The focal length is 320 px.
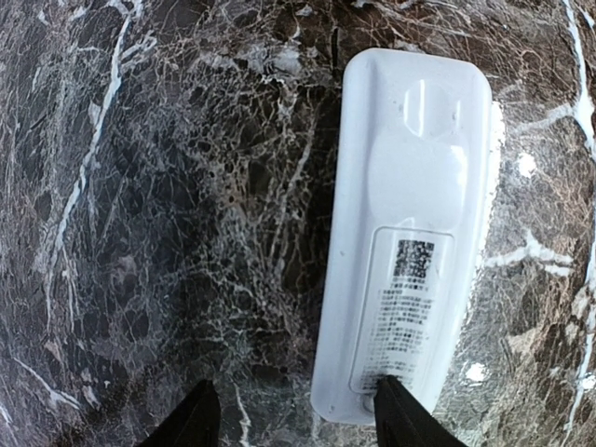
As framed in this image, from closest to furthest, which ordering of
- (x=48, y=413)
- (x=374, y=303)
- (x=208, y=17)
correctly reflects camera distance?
(x=374, y=303) → (x=208, y=17) → (x=48, y=413)

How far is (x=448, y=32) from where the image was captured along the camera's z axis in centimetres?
10.2

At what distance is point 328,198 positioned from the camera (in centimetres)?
11.4

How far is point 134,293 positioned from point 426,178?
0.417 ft

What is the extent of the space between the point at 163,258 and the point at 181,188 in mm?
30

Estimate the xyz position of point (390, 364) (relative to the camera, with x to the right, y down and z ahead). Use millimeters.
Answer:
(32, 45, 92)

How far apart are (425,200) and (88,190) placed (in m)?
0.144

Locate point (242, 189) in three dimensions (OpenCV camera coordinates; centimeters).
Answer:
(-1.8, -1.3, 11.9)

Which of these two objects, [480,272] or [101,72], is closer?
[480,272]

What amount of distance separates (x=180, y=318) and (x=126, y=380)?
55 mm

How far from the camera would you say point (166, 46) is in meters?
0.121

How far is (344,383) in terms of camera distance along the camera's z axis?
0.315 ft

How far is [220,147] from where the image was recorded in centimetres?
12.0

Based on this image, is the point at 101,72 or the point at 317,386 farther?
the point at 101,72

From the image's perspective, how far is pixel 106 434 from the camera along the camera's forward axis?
144 mm

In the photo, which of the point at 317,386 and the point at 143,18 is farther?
the point at 143,18

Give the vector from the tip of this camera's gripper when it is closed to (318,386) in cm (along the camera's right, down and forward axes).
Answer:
(0.7, 0.1, 0.7)

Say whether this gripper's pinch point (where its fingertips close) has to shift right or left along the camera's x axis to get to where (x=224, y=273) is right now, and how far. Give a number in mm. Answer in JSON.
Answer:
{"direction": "left", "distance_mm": 28}

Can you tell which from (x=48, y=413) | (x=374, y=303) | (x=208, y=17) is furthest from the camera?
(x=48, y=413)

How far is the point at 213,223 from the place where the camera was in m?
0.122

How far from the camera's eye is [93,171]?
0.430 ft

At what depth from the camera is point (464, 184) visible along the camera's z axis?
0.286 ft

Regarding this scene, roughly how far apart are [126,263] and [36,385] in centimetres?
14.0

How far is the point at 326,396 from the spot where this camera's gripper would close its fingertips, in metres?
0.013

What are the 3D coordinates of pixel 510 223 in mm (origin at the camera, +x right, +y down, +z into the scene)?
(85, -1, 103)

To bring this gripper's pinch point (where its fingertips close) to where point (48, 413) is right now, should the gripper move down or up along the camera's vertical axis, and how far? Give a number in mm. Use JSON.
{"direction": "down", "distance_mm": 81}

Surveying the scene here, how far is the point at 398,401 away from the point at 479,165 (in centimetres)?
7.4
